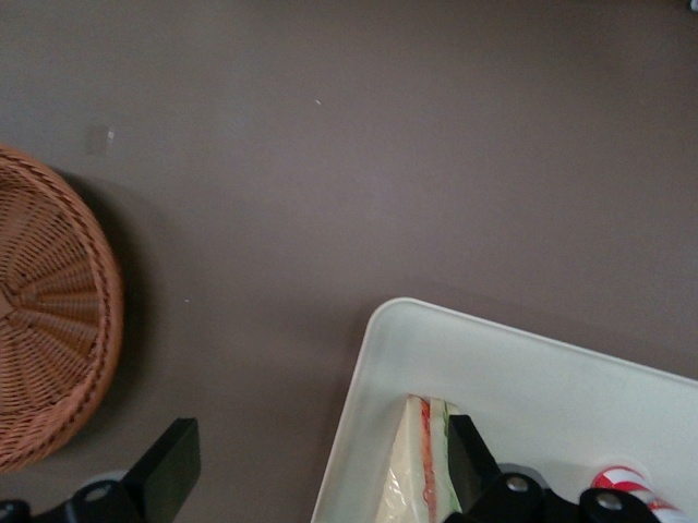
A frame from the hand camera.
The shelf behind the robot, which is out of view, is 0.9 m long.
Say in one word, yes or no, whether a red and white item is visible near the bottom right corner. Yes
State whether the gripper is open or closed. Open
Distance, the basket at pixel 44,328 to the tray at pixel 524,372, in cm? 44.5 cm
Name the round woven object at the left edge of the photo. A wicker basket
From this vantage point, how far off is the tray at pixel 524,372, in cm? 37.1 cm
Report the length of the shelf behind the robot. The shelf behind the robot is 0.9 m long.
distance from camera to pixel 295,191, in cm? 38.7 cm
